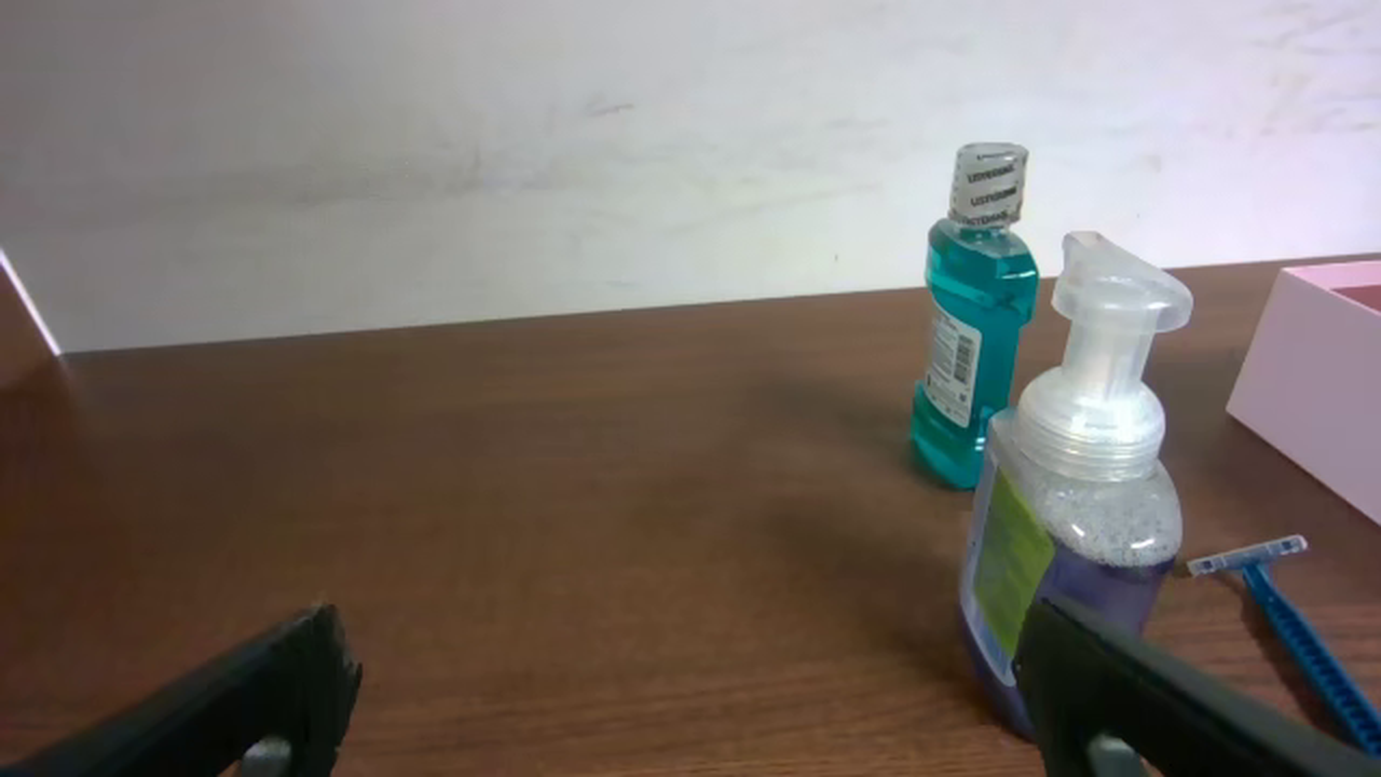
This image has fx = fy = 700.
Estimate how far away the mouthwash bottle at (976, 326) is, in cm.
35.9
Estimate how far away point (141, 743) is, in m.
0.06
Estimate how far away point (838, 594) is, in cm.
32.7
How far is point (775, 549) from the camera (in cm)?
35.5
